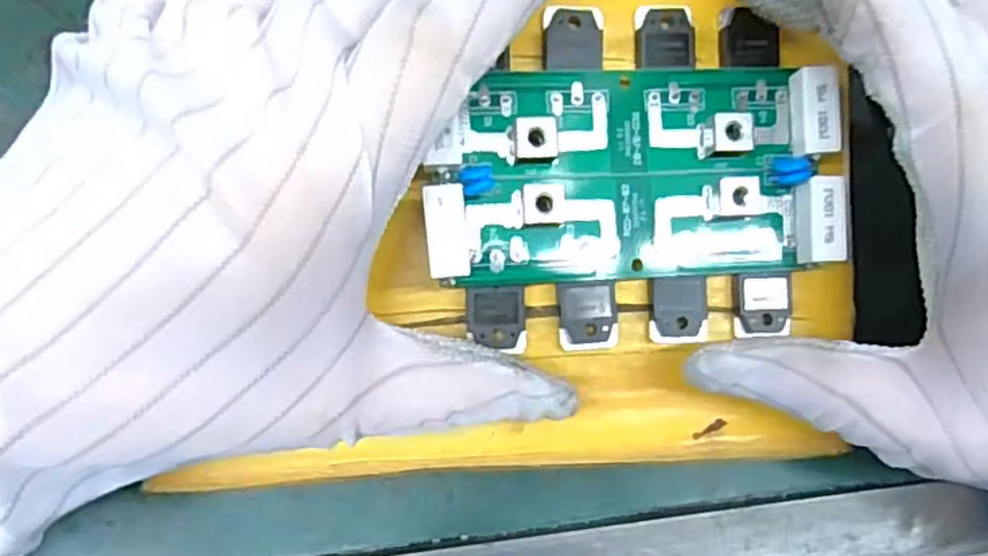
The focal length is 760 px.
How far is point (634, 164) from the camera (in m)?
0.187
